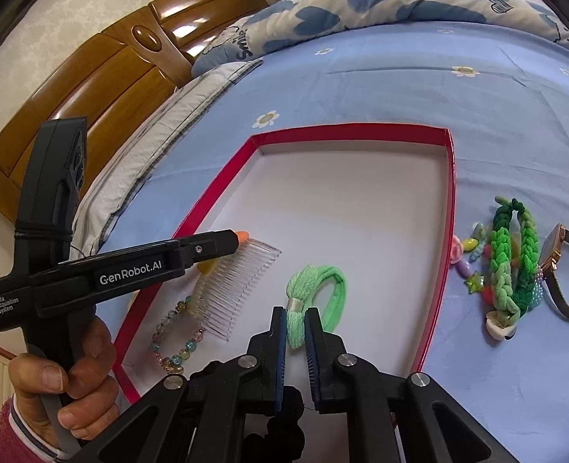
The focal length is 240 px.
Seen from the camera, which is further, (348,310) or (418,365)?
(348,310)

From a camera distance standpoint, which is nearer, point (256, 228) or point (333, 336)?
point (333, 336)

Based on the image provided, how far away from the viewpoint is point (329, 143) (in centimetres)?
22.7

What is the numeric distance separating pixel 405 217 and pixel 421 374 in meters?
0.114

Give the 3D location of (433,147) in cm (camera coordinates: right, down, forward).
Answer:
(12.3, -7.3, 16.6)

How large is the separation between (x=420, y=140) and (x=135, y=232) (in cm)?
39.6

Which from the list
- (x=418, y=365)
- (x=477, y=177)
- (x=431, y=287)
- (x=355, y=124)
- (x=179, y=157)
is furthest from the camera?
(x=179, y=157)

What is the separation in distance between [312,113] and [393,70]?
162 mm

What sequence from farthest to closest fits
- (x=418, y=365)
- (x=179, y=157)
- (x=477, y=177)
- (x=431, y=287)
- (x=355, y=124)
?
(x=179, y=157)
(x=355, y=124)
(x=477, y=177)
(x=431, y=287)
(x=418, y=365)

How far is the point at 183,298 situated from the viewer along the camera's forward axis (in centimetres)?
19.4

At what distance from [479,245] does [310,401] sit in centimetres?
13.6

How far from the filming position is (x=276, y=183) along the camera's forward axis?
0.765 ft

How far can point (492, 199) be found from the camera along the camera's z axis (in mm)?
126

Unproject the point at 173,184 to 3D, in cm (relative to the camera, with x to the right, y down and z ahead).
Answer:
(-18.2, -7.9, 36.2)

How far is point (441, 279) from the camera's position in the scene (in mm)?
97

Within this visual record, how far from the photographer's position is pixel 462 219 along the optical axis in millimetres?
131

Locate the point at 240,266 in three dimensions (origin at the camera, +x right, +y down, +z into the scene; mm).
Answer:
(-35, 27, 185)

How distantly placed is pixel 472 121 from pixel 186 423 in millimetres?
305

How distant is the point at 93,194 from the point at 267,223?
0.528 metres

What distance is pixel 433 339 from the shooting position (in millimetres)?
100

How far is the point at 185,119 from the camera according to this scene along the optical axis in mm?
524

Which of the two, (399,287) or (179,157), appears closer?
(399,287)

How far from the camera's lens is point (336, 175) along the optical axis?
0.671 ft
